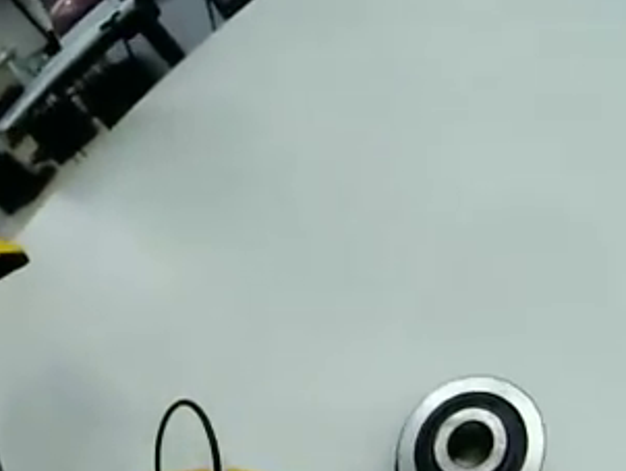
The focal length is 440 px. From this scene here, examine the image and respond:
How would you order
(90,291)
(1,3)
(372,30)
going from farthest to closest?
(1,3)
(372,30)
(90,291)

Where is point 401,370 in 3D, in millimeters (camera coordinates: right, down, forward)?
(32, 47, 148)

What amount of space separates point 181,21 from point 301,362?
2049 mm

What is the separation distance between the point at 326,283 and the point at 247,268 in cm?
4.8

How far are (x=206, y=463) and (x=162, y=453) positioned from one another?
2.4cm

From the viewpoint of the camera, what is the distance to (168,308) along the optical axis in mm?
223

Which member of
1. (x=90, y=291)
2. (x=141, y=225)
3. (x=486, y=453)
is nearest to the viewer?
(x=486, y=453)

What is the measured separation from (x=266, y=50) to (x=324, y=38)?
0.078 m

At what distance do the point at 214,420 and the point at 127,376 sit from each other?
6.5cm

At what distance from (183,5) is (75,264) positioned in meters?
1.893

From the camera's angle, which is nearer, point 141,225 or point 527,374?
point 527,374

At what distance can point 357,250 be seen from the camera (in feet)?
0.643

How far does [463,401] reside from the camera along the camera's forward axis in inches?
4.36

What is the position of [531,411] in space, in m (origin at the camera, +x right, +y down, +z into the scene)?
(0.061, 0.045, 0.101)

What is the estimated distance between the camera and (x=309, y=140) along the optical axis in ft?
0.901

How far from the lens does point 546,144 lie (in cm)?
18.7

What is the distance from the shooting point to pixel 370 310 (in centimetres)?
17.1

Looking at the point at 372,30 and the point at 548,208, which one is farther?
the point at 372,30

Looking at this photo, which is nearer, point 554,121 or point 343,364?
point 343,364

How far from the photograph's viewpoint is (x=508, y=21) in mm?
274

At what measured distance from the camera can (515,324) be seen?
5.55 inches

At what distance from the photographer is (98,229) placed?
32.8 cm

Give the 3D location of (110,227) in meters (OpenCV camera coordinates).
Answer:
(-0.158, -0.007, 0.319)
